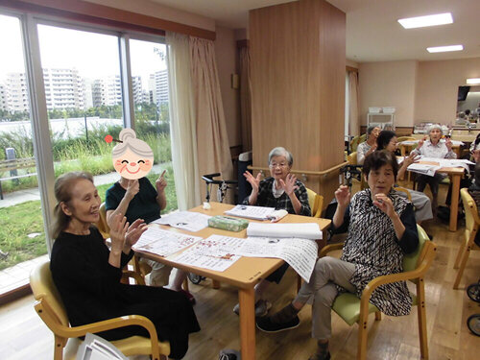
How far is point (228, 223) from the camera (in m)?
2.185
